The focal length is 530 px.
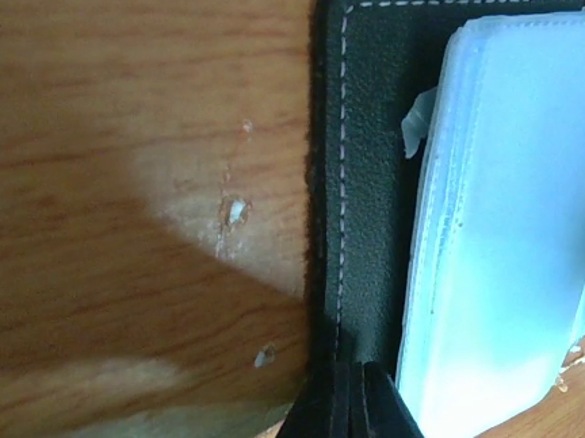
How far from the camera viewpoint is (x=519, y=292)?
0.11 meters

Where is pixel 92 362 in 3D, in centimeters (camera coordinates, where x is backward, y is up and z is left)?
(-6.9, -1.8, 2.5)

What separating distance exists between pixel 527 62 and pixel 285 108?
4.0cm

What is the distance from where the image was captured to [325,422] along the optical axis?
0.07 m

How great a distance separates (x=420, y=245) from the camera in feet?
0.28

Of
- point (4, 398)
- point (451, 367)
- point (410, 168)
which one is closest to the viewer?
point (4, 398)

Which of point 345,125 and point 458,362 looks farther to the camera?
point 458,362

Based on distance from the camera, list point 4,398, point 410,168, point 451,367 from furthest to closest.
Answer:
point 451,367 > point 410,168 > point 4,398

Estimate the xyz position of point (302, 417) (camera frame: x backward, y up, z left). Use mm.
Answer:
(-72, -27, -2)

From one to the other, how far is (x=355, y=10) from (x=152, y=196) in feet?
0.12

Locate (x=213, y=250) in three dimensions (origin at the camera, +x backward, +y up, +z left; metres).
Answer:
(-0.073, -0.004, 0.011)

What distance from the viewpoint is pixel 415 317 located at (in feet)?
0.30

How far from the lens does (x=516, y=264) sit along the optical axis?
10.4 cm

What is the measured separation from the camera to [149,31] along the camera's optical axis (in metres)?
0.06

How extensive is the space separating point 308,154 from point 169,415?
0.04m

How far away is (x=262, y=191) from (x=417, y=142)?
2.7cm

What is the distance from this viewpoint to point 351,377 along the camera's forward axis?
0.09 meters

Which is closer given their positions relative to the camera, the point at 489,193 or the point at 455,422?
the point at 489,193

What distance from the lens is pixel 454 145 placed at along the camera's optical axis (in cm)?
7.7

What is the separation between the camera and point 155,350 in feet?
0.24

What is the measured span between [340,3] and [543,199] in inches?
2.36
